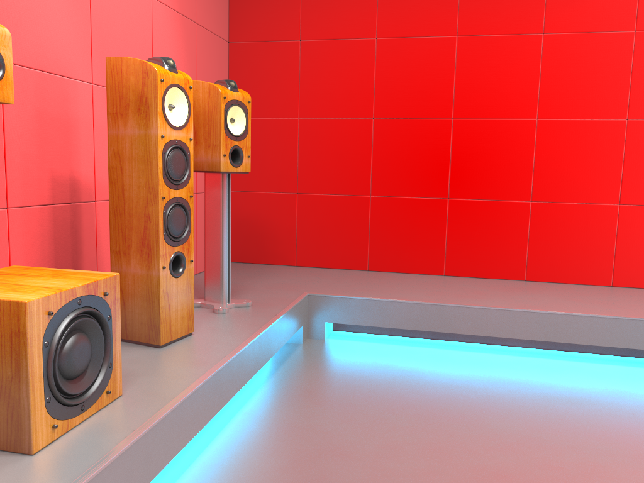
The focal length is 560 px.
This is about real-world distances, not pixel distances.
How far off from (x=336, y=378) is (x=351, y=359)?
27 cm

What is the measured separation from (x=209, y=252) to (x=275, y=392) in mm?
751

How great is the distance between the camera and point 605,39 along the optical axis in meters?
3.25

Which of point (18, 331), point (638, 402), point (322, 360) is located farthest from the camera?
point (322, 360)

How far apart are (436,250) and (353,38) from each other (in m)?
1.46

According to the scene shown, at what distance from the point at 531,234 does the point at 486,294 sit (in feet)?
2.06

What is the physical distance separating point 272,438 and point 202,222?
6.19ft

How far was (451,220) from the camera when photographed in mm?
3569

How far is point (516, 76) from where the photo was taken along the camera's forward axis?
133 inches

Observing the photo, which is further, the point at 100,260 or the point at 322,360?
the point at 322,360

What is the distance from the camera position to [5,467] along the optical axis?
1.22 m

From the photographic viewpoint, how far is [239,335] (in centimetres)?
222

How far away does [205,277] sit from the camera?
2.67 metres

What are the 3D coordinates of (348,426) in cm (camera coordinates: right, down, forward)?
(10, 66, 200)

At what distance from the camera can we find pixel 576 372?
8.58ft

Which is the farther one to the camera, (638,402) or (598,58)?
(598,58)

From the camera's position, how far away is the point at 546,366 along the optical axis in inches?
106

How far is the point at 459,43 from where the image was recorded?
343 centimetres

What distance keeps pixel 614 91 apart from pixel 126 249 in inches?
113

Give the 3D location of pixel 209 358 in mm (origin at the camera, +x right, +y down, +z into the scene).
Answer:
(-393, 408, 1940)

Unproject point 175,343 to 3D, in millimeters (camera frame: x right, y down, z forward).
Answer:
(-554, 383, 2104)

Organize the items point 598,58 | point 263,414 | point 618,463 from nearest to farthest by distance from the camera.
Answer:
1. point 618,463
2. point 263,414
3. point 598,58

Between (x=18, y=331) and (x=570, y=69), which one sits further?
(x=570, y=69)
